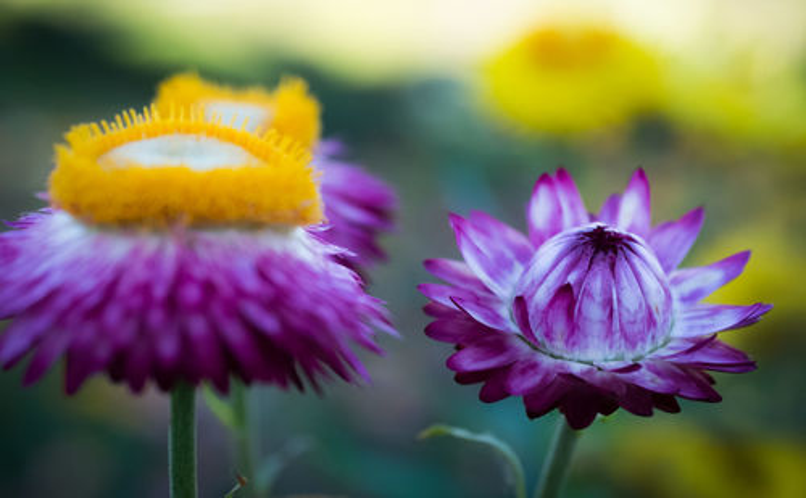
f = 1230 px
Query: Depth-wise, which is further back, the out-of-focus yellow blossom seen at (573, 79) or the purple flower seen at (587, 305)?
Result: the out-of-focus yellow blossom
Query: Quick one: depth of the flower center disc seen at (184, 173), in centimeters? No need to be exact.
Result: about 12 cm
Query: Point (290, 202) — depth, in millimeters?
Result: about 122 mm
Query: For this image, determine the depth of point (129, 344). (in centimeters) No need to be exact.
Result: about 11 cm
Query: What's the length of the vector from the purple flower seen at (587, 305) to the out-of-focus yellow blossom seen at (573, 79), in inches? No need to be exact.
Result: about 5 in
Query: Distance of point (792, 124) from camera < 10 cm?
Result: no
